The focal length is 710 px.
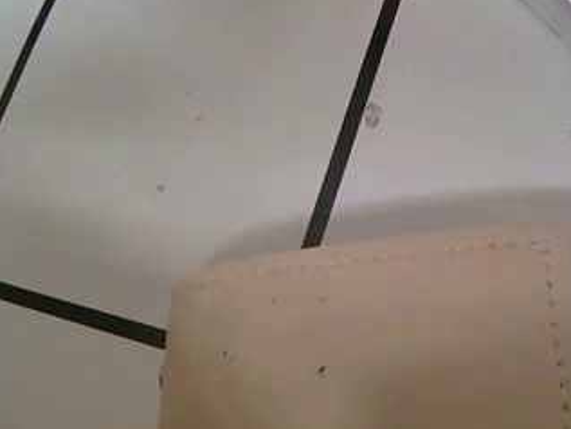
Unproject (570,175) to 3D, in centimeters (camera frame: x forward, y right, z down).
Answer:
(12.6, 5.2, -0.7)

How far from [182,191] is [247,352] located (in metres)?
0.054

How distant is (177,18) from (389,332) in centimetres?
10.9

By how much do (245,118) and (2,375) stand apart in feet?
0.260

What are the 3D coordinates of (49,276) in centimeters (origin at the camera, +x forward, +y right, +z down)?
(16.8, -5.4, 1.5)

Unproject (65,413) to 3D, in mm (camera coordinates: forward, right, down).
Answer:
(153, -46, 42)

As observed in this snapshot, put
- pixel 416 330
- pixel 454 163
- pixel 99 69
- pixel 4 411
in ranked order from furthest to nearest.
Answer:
pixel 99 69, pixel 4 411, pixel 454 163, pixel 416 330

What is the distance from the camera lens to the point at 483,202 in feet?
0.430

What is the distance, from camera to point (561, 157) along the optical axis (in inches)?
5.05

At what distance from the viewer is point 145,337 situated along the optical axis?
0.497ft

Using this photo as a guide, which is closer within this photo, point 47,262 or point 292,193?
point 292,193

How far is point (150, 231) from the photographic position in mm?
161

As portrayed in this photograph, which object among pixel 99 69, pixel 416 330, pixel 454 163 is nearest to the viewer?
pixel 416 330

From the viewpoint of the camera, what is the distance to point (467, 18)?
148 millimetres

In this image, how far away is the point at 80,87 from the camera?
18.7cm

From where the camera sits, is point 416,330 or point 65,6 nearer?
point 416,330

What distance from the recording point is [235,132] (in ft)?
0.530

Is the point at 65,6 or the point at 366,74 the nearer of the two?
the point at 366,74

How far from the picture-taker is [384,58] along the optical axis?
6.00 inches

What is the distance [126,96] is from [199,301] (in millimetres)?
71

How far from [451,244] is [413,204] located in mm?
30

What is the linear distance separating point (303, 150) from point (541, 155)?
0.049 meters

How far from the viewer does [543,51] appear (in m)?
0.137
